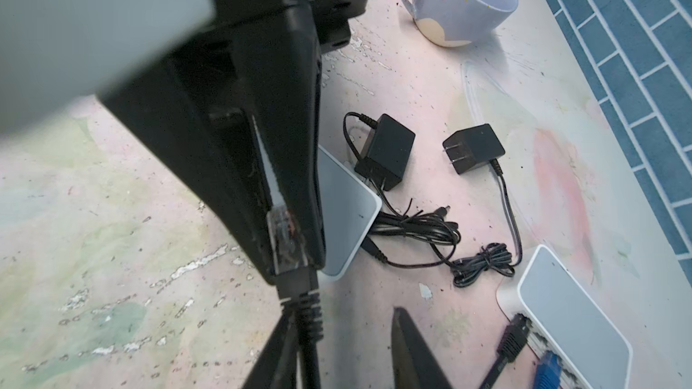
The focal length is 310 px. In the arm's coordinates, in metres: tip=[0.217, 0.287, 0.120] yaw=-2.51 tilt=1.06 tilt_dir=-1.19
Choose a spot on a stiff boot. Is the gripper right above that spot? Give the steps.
Stiff boot: pixel (301, 294)
Going straight down, the gripper lands at: (327, 326)
Gap right in the image ≈ -0.010 m
Gap up in the image ≈ 0.008 m
Image right, in the arm's axes = (cos(yaw), sin(yaw)) = (cos(-2.51), sin(-2.51)) = (-0.807, -0.590)
Image up, in the arm's axes = (-sin(yaw), cos(yaw)) = (0.590, -0.807)
Move = gap right × image right + gap up × image up = -0.010 × (-0.807, -0.590) + 0.008 × (0.590, -0.807) = (0.013, -0.001) m
New position = tip + move = (0.217, 0.287) + (0.013, -0.001) = (0.230, 0.286) m
Length of the move = √(0.013² + (-0.001)²) = 0.013 m
Lined up (within 0.02 m)? 0.013 < 0.02, so yes
